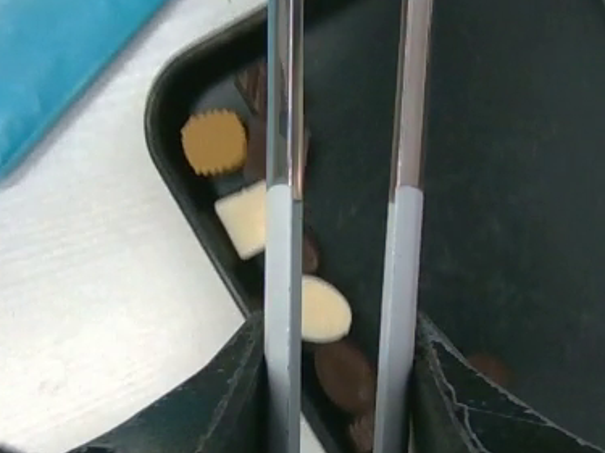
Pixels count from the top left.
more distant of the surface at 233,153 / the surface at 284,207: the surface at 233,153
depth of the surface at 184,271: 33 cm
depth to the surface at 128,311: 33 cm
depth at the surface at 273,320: 11 cm
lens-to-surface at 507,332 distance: 34 cm
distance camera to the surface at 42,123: 32 cm
